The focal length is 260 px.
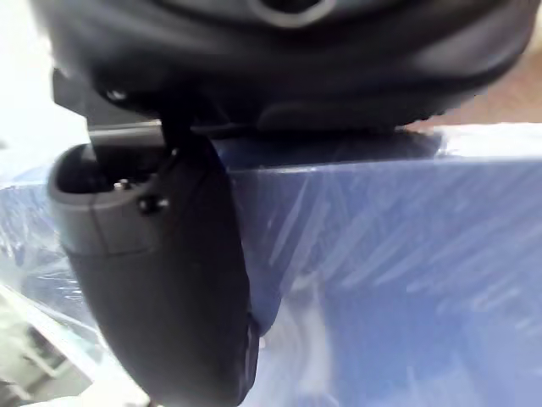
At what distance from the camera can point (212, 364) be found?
6.4cm

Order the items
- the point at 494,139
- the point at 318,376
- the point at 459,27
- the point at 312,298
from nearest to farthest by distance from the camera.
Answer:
1. the point at 459,27
2. the point at 494,139
3. the point at 312,298
4. the point at 318,376

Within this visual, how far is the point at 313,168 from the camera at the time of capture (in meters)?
0.068

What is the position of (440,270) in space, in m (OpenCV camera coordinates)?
(0.049, 0.019, 0.077)

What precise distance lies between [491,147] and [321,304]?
6.6cm

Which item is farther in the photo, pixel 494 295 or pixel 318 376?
pixel 318 376

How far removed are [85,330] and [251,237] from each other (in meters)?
0.147

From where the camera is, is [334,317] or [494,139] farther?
[334,317]

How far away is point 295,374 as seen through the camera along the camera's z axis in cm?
10.7

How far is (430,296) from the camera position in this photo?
81 mm

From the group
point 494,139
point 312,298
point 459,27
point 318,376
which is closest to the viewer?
point 459,27

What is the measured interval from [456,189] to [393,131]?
0.90 inches

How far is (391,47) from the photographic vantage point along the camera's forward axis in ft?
0.146

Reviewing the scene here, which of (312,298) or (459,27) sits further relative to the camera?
(312,298)

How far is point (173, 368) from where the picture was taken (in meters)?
0.060

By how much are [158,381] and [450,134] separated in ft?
0.322

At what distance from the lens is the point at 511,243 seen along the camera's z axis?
2.79 inches

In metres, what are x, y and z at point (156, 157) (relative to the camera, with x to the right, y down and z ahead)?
(-0.025, -0.010, 0.052)

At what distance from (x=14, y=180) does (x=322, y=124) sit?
0.140 metres

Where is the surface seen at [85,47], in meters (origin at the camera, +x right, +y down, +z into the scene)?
(-0.034, -0.028, 0.044)

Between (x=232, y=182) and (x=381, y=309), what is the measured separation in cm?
6.4

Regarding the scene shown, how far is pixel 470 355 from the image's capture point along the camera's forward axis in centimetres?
9.0

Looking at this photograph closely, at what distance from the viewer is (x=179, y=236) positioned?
5.0 cm
